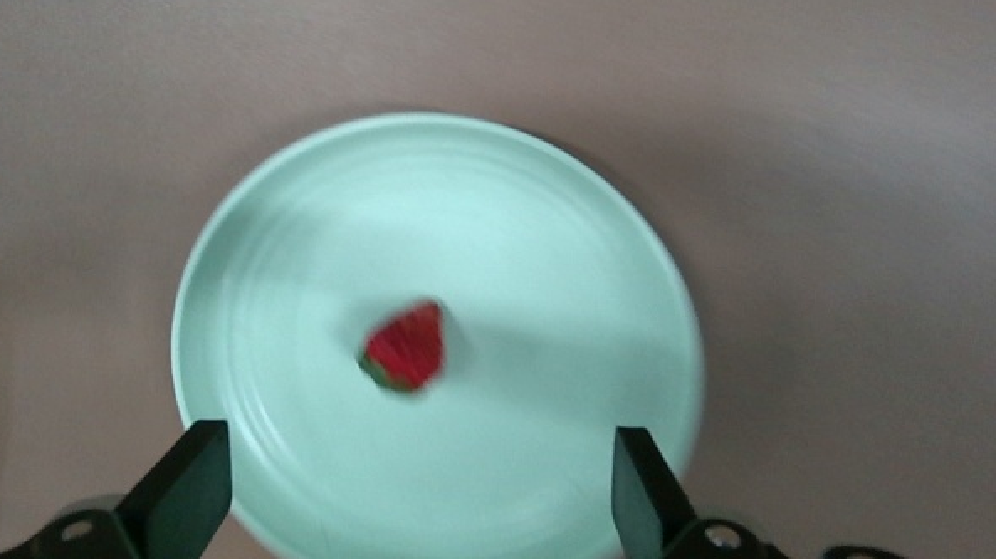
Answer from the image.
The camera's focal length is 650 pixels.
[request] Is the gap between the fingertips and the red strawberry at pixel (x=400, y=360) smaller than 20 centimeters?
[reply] yes
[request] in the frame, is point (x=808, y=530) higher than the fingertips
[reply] No.
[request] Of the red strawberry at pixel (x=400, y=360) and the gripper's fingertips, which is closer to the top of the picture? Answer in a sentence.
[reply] The red strawberry at pixel (x=400, y=360) is nearer the top of the picture than the gripper's fingertips.
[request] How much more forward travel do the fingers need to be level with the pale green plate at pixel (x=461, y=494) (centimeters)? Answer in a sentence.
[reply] Only counting the approach direction, the pale green plate at pixel (x=461, y=494) is forward of the fingertip plane by 10.5 centimeters.
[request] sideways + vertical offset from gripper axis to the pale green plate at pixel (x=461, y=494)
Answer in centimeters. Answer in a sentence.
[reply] In gripper coordinates, pointing the fingers straight at the pale green plate at pixel (x=461, y=494) calls for a shift of 0.9 centimeters to the right and 6.4 centimeters down.
